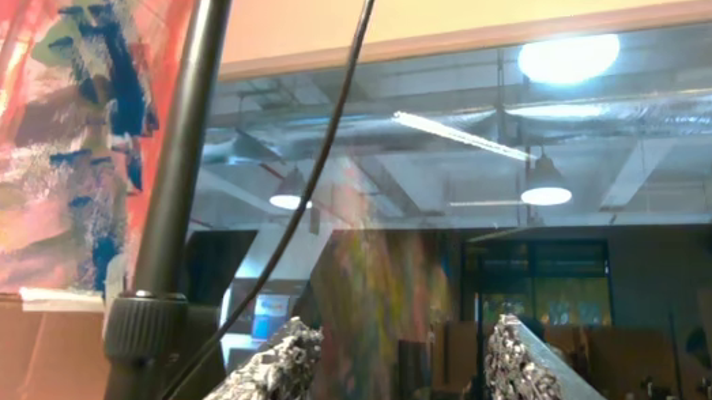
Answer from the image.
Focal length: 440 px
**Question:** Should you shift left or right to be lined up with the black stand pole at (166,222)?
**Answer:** left

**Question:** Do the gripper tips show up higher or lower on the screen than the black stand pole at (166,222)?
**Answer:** lower

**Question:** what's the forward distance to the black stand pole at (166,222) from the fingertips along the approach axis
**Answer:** 104 millimeters

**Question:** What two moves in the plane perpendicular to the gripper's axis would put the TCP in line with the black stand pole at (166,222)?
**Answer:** left: 104 millimeters and down: 24 millimeters

